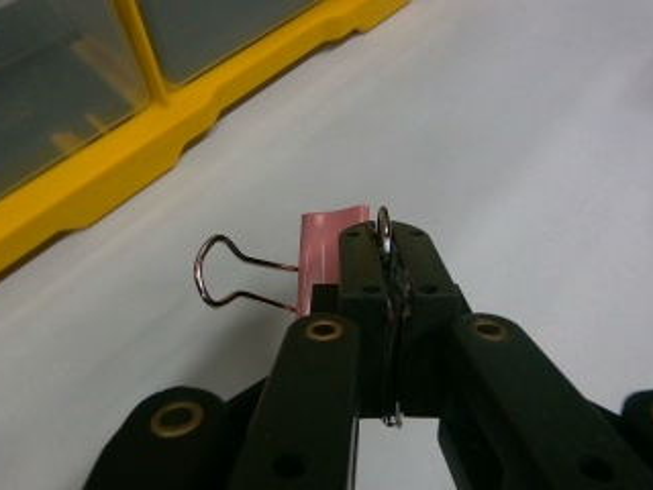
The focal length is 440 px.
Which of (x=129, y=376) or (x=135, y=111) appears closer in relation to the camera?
(x=129, y=376)

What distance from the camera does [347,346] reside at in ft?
0.23

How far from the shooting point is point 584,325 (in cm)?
18.3

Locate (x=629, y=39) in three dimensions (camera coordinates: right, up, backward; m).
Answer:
(0.196, 0.132, -0.279)

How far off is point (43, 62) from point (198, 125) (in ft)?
0.22

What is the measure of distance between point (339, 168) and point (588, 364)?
13.8 centimetres

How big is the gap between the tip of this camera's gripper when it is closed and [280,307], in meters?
0.08

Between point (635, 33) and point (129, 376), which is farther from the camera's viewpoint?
point (635, 33)

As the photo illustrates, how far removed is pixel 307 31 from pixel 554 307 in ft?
0.59

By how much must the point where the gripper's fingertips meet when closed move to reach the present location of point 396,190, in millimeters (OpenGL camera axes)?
(21, 34, -99)

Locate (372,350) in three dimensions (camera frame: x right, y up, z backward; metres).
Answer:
(0.009, -0.019, -0.082)

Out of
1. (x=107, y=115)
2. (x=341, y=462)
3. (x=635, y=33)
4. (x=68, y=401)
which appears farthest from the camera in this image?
(x=635, y=33)

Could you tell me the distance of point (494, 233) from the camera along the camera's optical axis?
203 mm

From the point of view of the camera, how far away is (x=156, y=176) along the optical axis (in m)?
0.21

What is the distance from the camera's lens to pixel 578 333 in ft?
0.60

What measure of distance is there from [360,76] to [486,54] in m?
0.08

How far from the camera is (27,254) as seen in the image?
0.19 metres

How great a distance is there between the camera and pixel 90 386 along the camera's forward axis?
6.44 inches

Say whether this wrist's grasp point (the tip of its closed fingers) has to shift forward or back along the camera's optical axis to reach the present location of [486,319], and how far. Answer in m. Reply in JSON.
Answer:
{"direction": "back", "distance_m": 0.037}

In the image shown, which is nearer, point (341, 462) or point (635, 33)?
point (341, 462)

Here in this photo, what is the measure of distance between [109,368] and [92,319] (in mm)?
22

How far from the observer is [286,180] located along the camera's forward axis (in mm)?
212

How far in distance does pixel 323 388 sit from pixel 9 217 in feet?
0.53

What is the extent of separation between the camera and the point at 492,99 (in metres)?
0.25

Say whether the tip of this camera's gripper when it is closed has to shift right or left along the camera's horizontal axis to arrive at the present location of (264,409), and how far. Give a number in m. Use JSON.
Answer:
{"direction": "left", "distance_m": 0.021}

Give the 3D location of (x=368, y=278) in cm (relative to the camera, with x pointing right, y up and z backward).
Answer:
(0.8, -0.7, -8.6)

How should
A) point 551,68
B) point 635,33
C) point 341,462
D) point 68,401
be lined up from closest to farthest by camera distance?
point 341,462 → point 68,401 → point 551,68 → point 635,33
